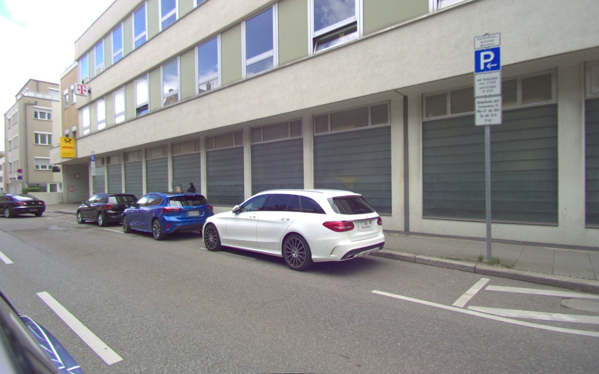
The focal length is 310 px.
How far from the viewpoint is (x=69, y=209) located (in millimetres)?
26986

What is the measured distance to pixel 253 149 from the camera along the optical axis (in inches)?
525

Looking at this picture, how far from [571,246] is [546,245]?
40 centimetres

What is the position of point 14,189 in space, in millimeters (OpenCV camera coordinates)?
(-35117, 433, 39030)

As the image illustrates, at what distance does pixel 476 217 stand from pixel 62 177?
42808 millimetres

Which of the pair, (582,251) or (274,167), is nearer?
(582,251)

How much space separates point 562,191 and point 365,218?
4860mm

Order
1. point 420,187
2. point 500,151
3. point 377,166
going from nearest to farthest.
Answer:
point 500,151
point 420,187
point 377,166

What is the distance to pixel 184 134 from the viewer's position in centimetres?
1501

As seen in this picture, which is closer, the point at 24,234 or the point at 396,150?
the point at 396,150

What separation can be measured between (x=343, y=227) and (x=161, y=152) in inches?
645

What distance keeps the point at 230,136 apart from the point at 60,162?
2402cm

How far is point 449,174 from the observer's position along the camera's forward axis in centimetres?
832

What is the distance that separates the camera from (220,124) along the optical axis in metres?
13.2

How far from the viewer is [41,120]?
3522 centimetres

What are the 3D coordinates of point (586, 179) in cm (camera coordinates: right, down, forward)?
(609, -13, 650)

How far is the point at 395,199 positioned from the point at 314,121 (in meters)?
4.01

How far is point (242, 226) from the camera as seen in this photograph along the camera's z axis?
21.8 feet

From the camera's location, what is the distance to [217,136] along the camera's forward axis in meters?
15.4

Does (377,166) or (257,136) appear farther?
(257,136)

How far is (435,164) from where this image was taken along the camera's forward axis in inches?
335

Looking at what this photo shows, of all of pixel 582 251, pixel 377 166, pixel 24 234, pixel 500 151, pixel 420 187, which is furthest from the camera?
pixel 24 234

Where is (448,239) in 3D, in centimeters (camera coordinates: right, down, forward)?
(378, 129, 768)
